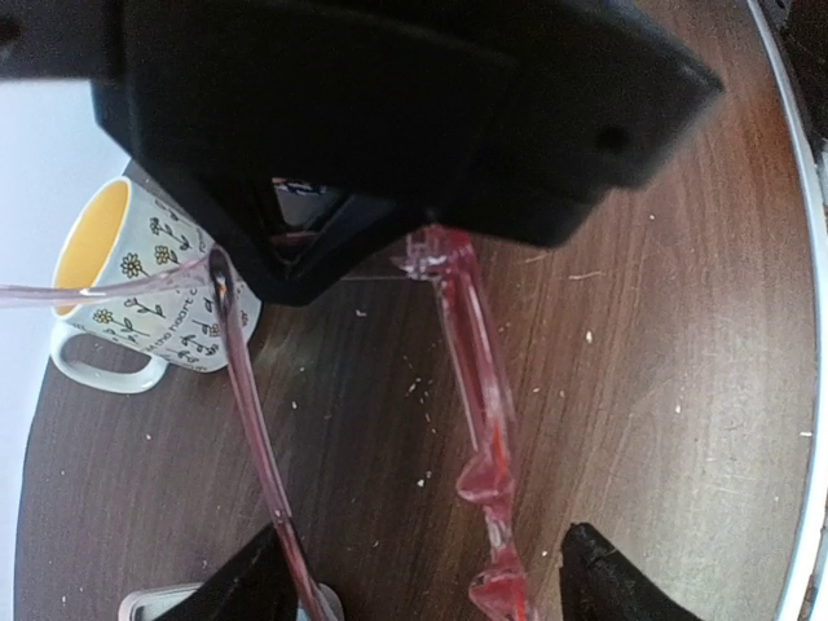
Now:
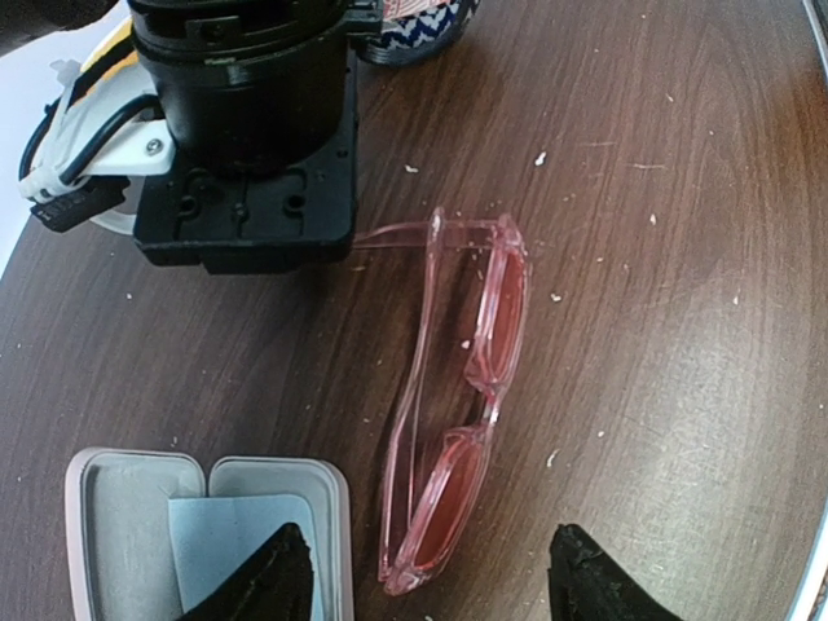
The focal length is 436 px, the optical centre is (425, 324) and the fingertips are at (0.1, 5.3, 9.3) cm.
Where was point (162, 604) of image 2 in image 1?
out of view
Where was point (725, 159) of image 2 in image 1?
[667, 246]
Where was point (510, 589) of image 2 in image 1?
out of view
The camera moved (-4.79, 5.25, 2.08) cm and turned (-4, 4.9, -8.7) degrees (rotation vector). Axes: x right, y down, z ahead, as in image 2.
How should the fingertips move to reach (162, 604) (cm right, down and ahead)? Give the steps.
In image 1: out of view, so can't triangulate
Depth ≈ 14.2 cm
Right of the camera ≈ -11.7 cm
Down from the camera ≈ 12.5 cm
Offset = (right, down, depth) − fingertips = (-11.7, 12.5, 14.2) − (0.1, 5.3, 9.3) = (-11.8, 7.2, 4.9) cm
If I closed now, would that point be between the fingertips? no
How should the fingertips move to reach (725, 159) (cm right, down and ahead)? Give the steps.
In image 1: (667, 246)
Lens distortion: too large to triangulate
Depth ≈ 18.4 cm
Right of the camera ≈ 16.0 cm
Down from the camera ≈ -8.8 cm
Offset = (right, down, depth) − fingertips = (16.0, -8.8, 18.4) − (0.1, 5.3, 9.3) = (15.9, -14.1, 9.1) cm
If I closed now, would that point be between the fingertips? no
